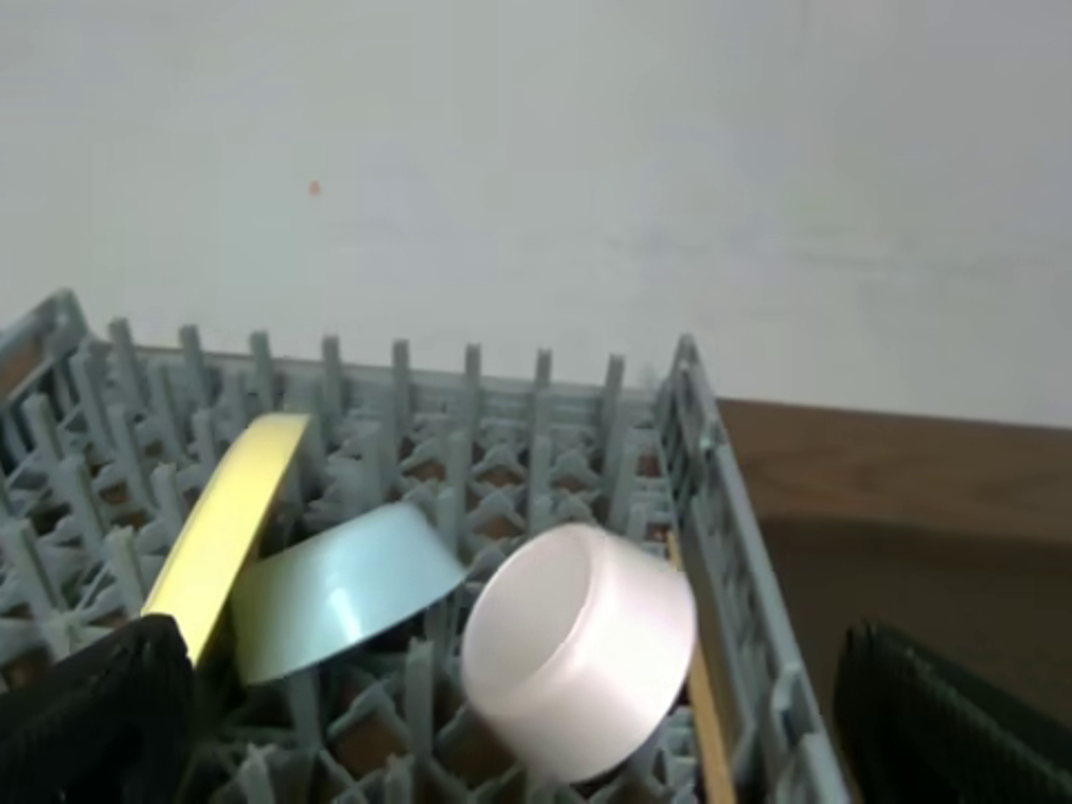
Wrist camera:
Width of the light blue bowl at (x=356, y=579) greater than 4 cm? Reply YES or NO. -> YES
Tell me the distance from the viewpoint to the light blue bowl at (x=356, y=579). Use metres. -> 0.318 m
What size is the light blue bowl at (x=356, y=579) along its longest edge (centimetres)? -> 10.1 cm
